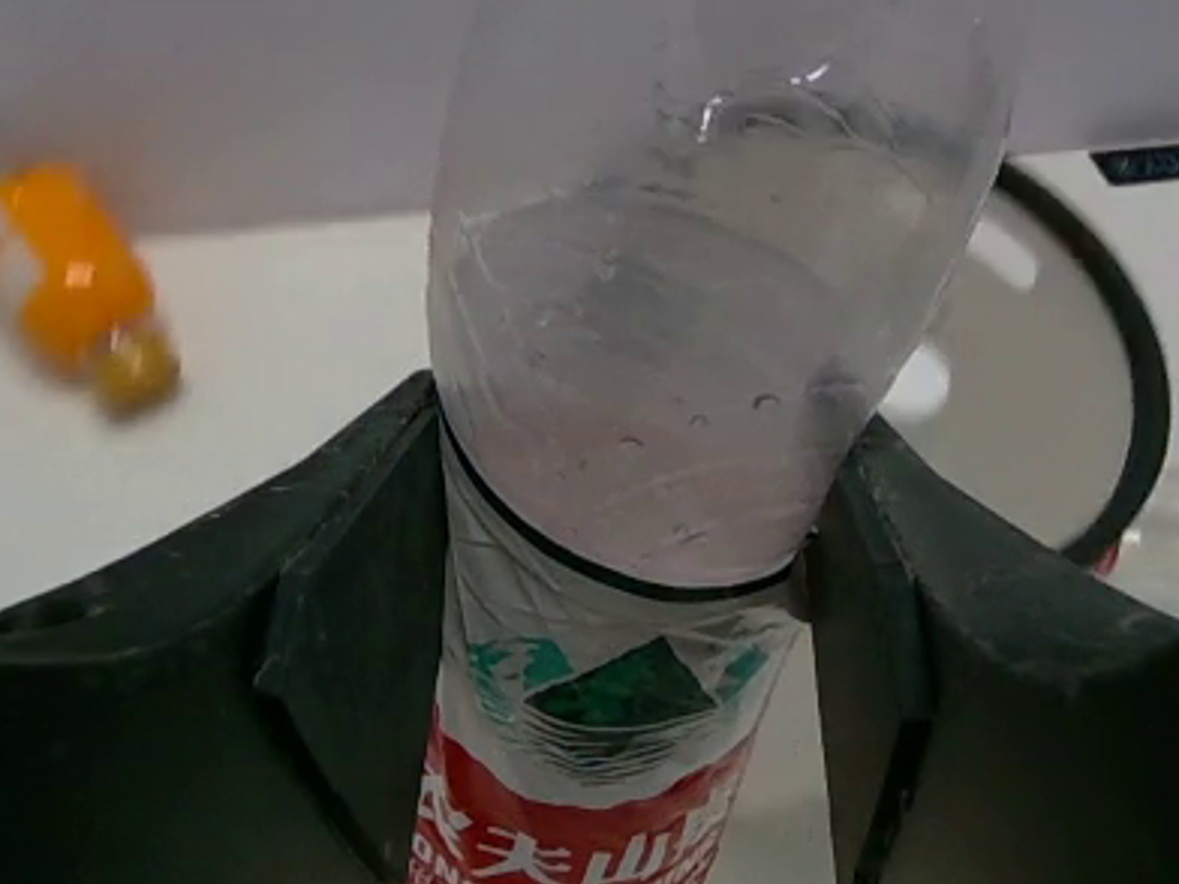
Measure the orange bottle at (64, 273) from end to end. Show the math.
Real size ~ 12.4 cm
Endpoints: (1, 184), (153, 400)
Size in the image = sqrt((153 - 1)**2 + (400 - 184)**2) = 264 px
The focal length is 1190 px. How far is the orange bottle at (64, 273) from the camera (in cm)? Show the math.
Distance from the camera = focal length * real size / size in the image = 1190 * 12.4 / 264 = 55.9 cm
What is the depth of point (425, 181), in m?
0.667
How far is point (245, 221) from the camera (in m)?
0.652
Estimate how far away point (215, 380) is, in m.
0.593
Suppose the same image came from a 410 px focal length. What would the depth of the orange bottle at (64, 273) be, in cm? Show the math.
Distance from the camera = focal length * real size / size in the image = 410 * 12.4 / 264 = 19.3 cm
